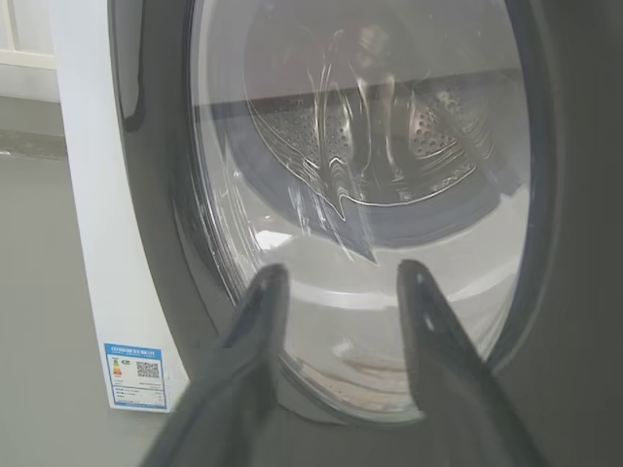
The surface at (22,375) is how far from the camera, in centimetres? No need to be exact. 72 cm.
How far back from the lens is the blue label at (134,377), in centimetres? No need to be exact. 62 cm.
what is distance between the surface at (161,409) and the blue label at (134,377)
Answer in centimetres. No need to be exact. 6 cm.
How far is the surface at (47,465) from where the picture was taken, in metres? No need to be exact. 0.61 m.
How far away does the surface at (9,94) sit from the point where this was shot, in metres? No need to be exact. 1.47 m.
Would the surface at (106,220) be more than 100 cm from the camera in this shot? Nope.
